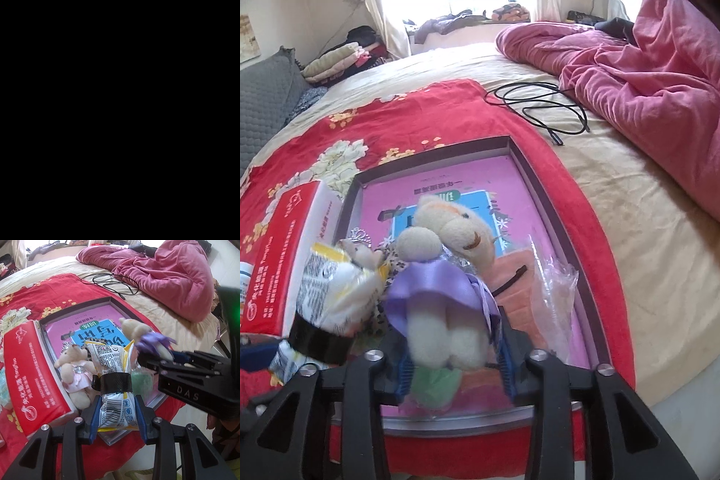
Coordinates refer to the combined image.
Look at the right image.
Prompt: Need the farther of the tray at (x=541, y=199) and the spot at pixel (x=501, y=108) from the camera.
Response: Looks like the spot at pixel (x=501, y=108).

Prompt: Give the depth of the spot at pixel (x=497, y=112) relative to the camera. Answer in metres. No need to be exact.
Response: Maybe 0.40 m.

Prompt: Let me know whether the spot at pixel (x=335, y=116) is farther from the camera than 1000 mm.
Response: no

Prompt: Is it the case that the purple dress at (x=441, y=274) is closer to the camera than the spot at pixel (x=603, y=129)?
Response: yes

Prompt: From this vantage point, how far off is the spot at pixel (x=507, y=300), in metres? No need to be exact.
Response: Roughly 0.14 m from the viewpoint.

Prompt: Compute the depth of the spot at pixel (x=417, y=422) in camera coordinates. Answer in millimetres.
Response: Roughly 127 mm from the viewpoint.

